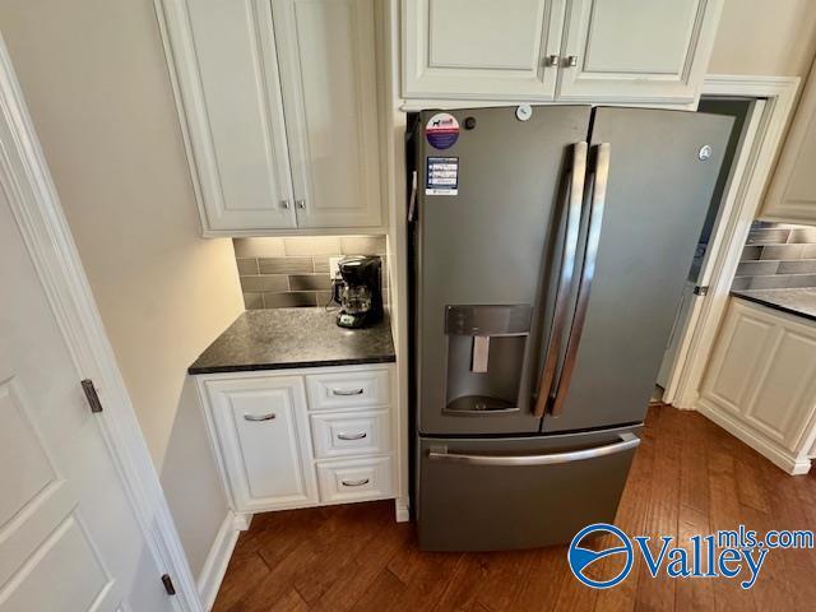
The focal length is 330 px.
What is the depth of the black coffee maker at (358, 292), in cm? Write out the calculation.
Edge pixels: (359, 255), (359, 328)
Real size ≈ 35.9 cm
Size in pixels = 328 - 255 = 73 px
Depth = focal length × real size / size in pixels = 330 × 35.9 / 73 = 162.3 cm
